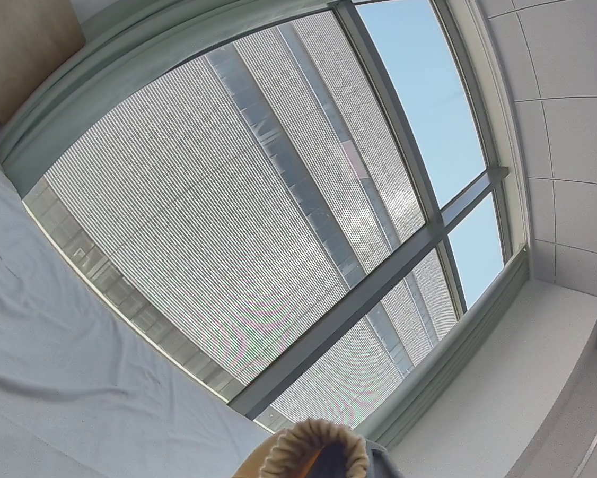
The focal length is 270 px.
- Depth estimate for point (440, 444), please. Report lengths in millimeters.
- 1407 mm
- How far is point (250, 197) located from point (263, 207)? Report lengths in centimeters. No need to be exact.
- 8 cm
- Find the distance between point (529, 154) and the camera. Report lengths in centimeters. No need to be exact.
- 166 cm
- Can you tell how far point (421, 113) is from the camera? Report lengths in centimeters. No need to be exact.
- 164 cm
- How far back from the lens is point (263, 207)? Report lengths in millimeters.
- 1287 mm
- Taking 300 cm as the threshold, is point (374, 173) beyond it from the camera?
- Nope
